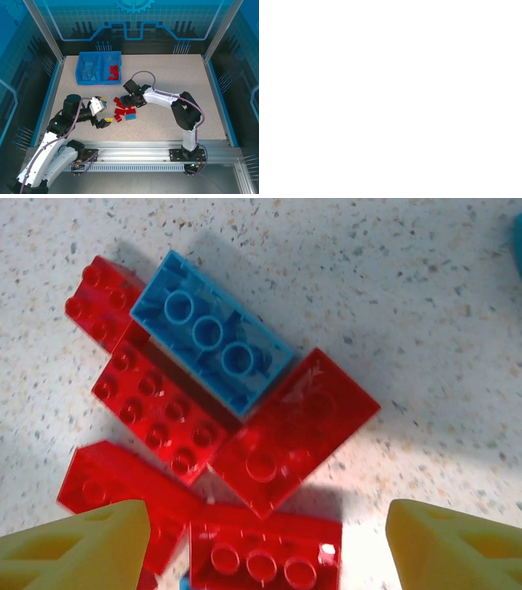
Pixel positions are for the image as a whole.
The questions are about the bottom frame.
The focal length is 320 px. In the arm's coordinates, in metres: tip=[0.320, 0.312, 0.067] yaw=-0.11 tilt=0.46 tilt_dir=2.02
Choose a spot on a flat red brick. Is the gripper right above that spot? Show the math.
Flat red brick: at (294, 428)
Spot straight below the gripper: (287, 480)
Error right in the picture ~ 0.003 m
Error up in the picture ~ 0.020 m
Picture right, in the arm's axes = (cos(yaw), sin(yaw)) = (cos(-0.11), sin(-0.11)) = (0.994, -0.110)
Picture up, in the arm's axes = (-sin(yaw), cos(yaw)) = (0.110, 0.994)
Move = error right * picture right + error up * picture up = 0.003 * (0.994, -0.110) + 0.020 * (0.110, 0.994) = (0.005, 0.020) m
New position = tip + move = (0.320, 0.312) + (0.005, 0.020) = (0.325, 0.332) m
Length of the move = sqrt(0.005**2 + 0.020**2) = 0.021 m
Lined up (within 0.02 m)? 0.021 >= 0.02, so no
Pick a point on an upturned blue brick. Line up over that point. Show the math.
Upturned blue brick: at (213, 333)
Spot straight below the gripper: (287, 480)
Error right in the picture ~ -0.032 m
Error up in the picture ~ 0.058 m
Picture right, in the arm's axes = (cos(yaw), sin(yaw)) = (cos(-0.11), sin(-0.11)) = (0.994, -0.110)
Picture up, in the arm's axes = (-sin(yaw), cos(yaw)) = (0.110, 0.994)
Move = error right * picture right + error up * picture up = -0.032 * (0.994, -0.110) + 0.058 * (0.110, 0.994) = (-0.025, 0.061) m
New position = tip + move = (0.320, 0.312) + (-0.025, 0.061) = (0.295, 0.373) m
Length of the move = sqrt((-0.025)**2 + 0.061**2) = 0.066 m
Lined up before moving (within 0.02 m)? 0.066 >= 0.02, so no
